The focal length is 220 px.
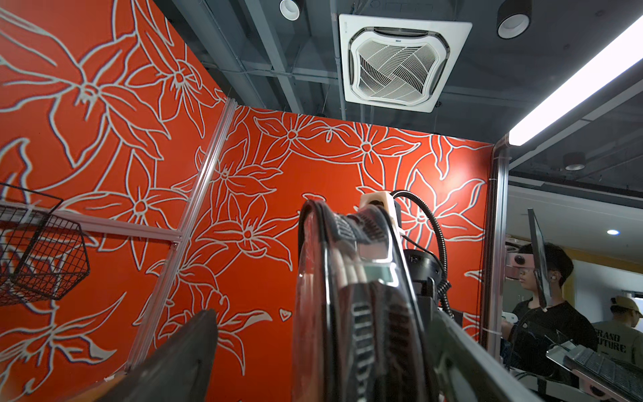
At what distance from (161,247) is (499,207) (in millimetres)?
1101

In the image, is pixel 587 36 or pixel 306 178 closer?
pixel 306 178

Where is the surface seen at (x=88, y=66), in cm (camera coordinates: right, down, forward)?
(-52.2, -26.3, 49.5)

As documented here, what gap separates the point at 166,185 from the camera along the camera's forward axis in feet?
2.430

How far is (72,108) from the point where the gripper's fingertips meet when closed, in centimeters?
70.2

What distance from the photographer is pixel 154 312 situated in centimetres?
76.3

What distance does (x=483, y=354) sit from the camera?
2.66 inches

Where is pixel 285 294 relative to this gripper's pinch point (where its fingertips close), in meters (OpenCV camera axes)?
(-0.131, 0.259, 0.647)

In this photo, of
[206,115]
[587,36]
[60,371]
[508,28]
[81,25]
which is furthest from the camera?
[587,36]

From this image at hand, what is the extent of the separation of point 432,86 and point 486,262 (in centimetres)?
192.5

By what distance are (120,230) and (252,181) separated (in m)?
0.402

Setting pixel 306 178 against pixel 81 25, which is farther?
pixel 306 178

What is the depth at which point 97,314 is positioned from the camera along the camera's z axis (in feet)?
2.005

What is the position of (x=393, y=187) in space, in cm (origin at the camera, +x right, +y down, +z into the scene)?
(23.8, -2.4, 78.5)

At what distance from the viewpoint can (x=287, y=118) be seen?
0.919m

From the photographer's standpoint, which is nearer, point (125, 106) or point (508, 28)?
point (125, 106)

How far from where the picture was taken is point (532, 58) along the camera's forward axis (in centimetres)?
237.9

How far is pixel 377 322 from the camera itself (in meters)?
0.090

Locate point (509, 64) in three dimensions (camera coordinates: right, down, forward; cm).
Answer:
(205.2, -135.7, 250.1)

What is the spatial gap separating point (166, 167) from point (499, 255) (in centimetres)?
105.3

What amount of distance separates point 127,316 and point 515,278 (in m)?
1.164

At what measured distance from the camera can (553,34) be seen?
2.123 meters

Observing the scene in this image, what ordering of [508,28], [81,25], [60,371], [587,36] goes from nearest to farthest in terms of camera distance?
[81,25]
[60,371]
[508,28]
[587,36]

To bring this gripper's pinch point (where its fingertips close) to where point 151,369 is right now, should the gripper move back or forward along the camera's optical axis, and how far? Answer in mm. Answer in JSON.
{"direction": "back", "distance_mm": 33}

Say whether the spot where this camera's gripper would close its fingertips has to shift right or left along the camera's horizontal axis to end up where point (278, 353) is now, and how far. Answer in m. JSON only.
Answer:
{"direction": "left", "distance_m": 0.147}

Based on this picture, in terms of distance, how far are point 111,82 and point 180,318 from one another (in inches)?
27.05

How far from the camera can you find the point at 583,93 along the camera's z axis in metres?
0.464
